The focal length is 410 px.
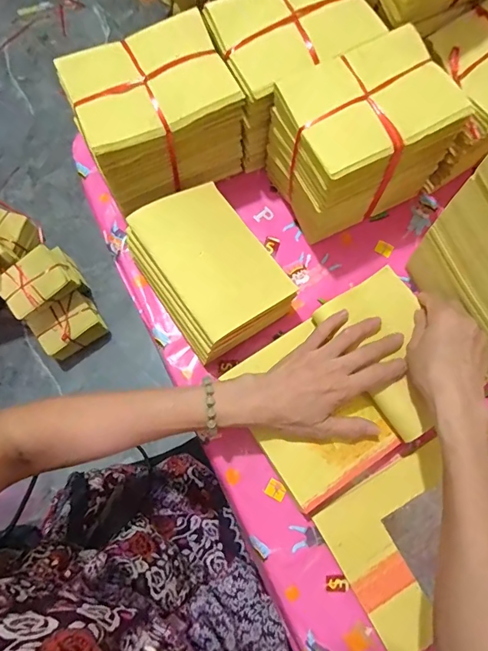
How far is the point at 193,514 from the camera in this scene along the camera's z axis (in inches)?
22.62

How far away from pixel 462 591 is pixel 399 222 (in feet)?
1.29

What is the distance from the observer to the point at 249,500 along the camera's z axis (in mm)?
440

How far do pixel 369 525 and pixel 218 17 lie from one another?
54.2cm

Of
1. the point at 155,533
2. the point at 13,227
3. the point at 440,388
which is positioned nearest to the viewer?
the point at 440,388

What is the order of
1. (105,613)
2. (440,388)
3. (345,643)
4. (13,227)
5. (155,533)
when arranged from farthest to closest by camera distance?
(13,227) → (155,533) → (345,643) → (440,388) → (105,613)

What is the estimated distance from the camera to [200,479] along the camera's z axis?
60.3cm

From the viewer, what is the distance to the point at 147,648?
12.38 inches

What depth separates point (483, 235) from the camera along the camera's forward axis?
37.9 centimetres

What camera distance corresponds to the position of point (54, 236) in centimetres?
131.0

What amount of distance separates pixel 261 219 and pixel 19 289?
769mm

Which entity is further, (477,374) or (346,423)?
(346,423)

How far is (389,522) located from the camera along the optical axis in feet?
1.40

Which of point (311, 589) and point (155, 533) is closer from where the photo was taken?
point (311, 589)

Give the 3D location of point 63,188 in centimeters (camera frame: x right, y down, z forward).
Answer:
(-59.1, -44.7, 136.6)

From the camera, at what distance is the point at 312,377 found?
0.41 meters

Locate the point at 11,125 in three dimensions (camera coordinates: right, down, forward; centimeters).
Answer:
(-77.0, -66.1, 138.5)

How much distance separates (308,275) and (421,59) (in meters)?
0.24

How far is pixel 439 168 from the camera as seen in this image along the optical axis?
497 millimetres

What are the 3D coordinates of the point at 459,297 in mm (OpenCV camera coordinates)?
(225, -29, 433)

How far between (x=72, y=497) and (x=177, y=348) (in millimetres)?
260

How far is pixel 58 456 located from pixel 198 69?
1.313 ft

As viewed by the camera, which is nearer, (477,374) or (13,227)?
(477,374)
